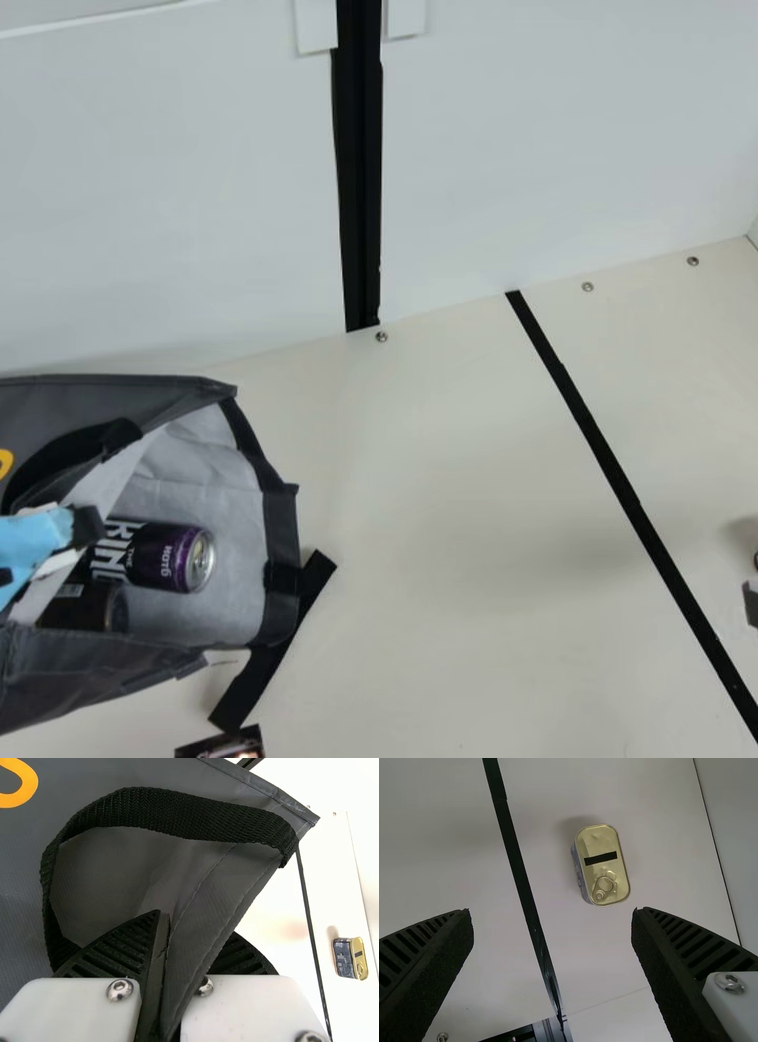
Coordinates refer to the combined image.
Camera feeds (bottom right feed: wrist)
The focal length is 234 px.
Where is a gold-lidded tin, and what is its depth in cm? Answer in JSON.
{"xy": [603, 868], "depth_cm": 29.2}
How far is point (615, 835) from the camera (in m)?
0.294
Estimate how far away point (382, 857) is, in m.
0.290
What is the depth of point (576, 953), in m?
0.328
